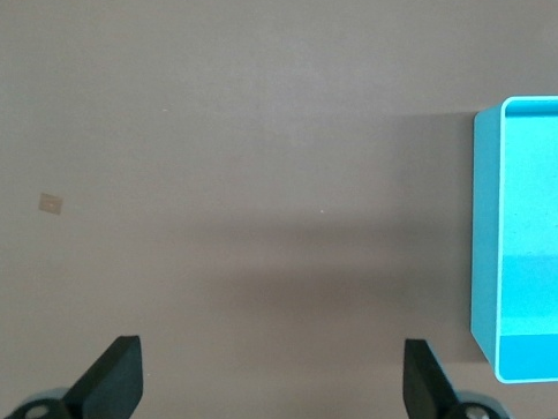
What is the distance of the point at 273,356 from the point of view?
2.015ft

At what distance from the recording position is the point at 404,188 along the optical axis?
22.49 inches

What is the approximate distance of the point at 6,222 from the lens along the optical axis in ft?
1.986

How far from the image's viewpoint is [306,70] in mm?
555

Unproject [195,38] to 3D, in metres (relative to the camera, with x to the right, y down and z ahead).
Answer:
(-0.105, -0.215, 0.557)

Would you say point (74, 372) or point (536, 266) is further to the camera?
point (74, 372)

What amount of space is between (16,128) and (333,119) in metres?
0.407

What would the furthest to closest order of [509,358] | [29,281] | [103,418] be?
[29,281] > [509,358] > [103,418]

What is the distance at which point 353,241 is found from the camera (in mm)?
585

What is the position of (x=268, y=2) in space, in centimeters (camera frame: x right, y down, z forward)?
(-1.4, -25.8, 54.5)

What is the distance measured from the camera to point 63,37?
0.565 meters

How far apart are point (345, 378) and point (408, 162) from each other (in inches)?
11.98

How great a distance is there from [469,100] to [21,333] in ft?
2.194

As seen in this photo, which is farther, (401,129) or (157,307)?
(157,307)

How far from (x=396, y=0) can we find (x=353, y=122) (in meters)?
0.161

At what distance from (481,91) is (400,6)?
149mm

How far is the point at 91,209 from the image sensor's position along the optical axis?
0.597m

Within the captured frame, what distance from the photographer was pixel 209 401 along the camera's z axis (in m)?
0.629

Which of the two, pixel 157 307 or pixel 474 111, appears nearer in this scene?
pixel 474 111

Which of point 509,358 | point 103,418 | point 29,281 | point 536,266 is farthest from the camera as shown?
point 29,281

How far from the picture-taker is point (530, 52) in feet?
1.761

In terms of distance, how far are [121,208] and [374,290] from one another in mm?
349

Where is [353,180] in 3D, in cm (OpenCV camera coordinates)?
(9.7, -3.8, 57.3)
